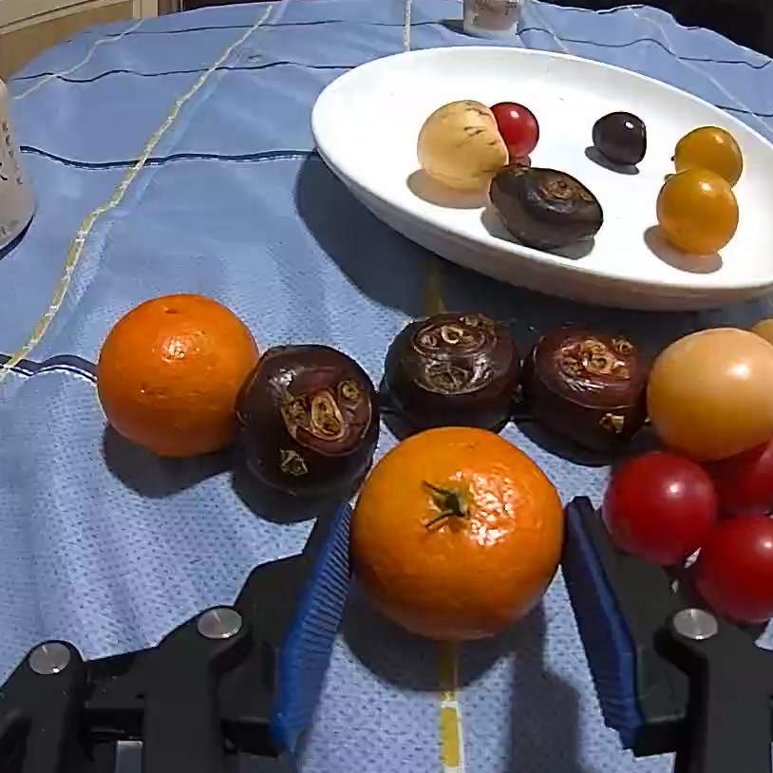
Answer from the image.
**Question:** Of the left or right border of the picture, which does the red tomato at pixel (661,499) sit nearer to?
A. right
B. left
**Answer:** A.

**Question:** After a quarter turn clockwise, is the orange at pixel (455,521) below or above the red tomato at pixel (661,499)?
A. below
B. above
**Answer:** B.

